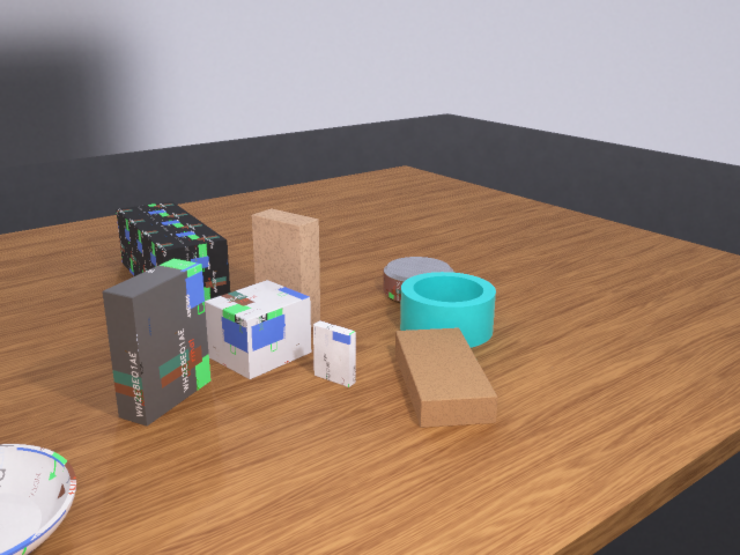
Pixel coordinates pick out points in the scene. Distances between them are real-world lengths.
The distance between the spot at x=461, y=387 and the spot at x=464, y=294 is 212 mm.
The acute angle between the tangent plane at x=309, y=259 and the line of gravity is 0 degrees.
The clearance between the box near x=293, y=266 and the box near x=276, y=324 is 23 mm.
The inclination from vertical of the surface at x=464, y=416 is 0 degrees.
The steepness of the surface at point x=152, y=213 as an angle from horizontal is 0 degrees.
